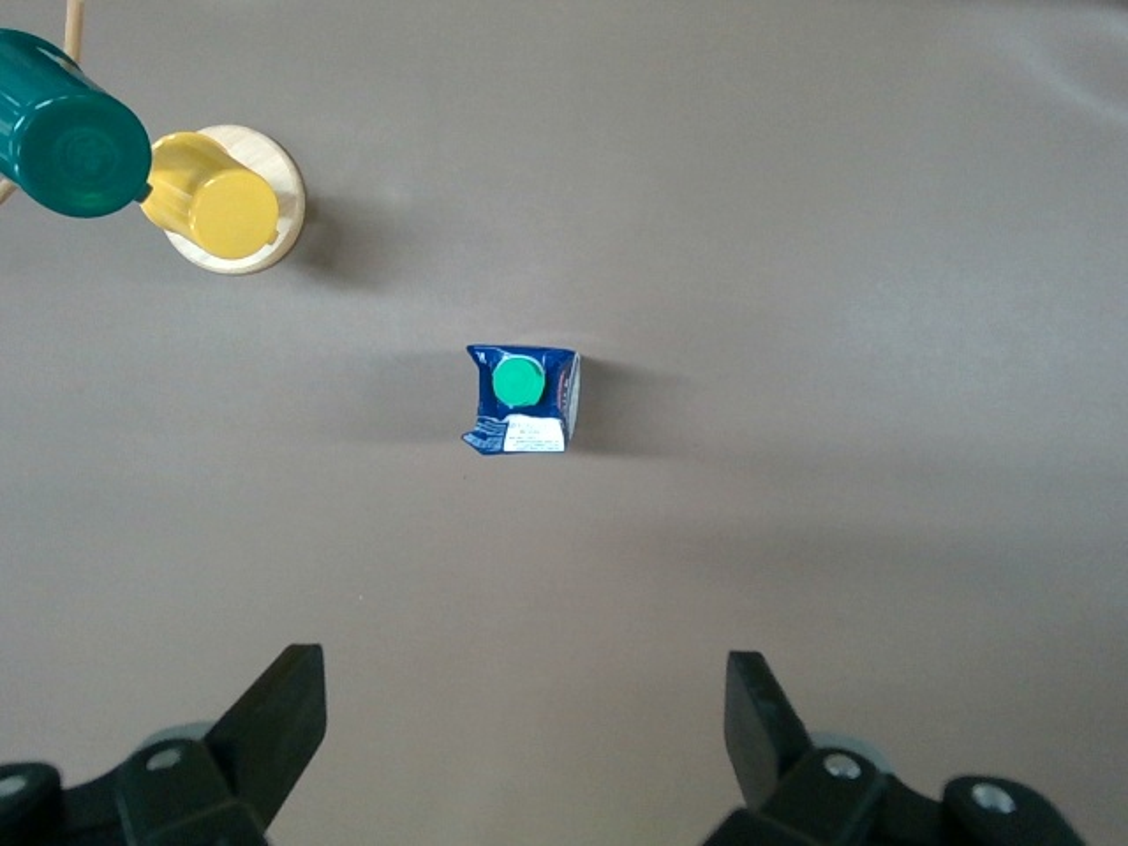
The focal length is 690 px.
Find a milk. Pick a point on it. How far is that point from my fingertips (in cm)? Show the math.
Where the fingertips would meet: at (526, 688), depth: about 16.4 cm
Milk: at (522, 402), depth: about 43.2 cm
Forward = object depth - fingertip depth = 43.2 - 16.4 = 26.8 cm
Right of the fingertips: about -1.9 cm
Down from the fingertips: about -8.0 cm
Total distance = sqrt(forward^2 + right^2 + down^2) = sqrt(26.8^2 + (-1.9)^2 + (-8.0)^2) = 28.0 cm
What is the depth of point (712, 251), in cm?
61.8
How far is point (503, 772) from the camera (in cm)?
67.0
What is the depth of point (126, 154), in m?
0.36
